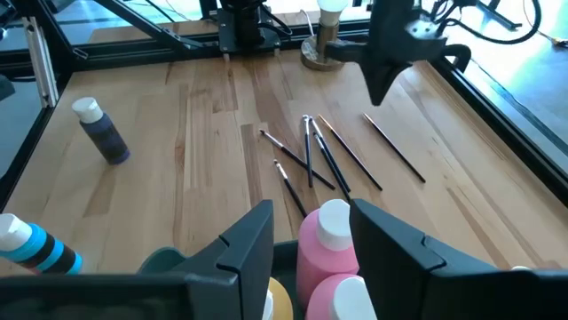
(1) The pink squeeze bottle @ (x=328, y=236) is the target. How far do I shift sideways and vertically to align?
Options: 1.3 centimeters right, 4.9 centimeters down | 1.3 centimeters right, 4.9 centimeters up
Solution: 1.3 centimeters right, 4.9 centimeters down
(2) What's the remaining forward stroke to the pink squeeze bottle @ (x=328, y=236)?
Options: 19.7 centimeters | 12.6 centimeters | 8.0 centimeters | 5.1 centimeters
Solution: 5.1 centimeters
